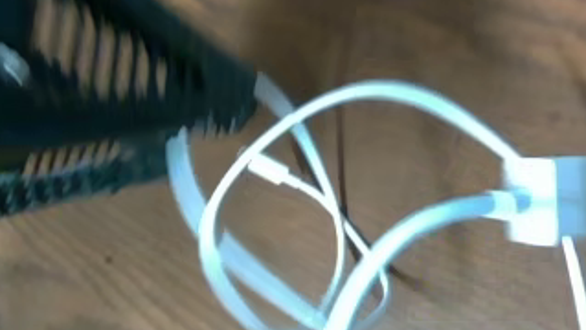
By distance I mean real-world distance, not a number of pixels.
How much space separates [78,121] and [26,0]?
2.8 centimetres

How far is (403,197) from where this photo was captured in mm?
256

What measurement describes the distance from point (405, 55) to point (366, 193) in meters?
0.067

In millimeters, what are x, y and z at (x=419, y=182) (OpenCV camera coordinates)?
(54, 8, 254)

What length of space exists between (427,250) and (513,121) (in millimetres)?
62

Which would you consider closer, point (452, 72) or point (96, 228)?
point (452, 72)

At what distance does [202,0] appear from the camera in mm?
367

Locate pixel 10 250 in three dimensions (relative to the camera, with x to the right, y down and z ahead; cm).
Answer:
(-18.9, 5.7, 39.3)

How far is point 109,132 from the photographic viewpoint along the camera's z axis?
145mm

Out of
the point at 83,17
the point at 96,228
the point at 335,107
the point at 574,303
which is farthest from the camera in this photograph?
the point at 96,228

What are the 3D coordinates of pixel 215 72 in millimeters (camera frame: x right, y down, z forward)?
(-21, -24, 161)

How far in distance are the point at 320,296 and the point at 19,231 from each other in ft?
0.776

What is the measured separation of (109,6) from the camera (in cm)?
14.6

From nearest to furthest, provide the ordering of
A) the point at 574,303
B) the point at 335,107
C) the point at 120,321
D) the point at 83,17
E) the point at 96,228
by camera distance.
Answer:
the point at 83,17 → the point at 574,303 → the point at 335,107 → the point at 120,321 → the point at 96,228

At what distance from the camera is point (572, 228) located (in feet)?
0.682

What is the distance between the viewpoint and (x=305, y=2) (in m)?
0.322

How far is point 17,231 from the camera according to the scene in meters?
0.395

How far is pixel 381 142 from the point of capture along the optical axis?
0.887ft

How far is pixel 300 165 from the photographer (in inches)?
11.40

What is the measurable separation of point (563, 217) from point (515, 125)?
0.157 ft

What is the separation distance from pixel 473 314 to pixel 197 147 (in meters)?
0.174

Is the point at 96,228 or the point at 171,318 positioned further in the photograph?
the point at 96,228

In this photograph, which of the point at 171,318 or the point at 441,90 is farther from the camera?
the point at 171,318
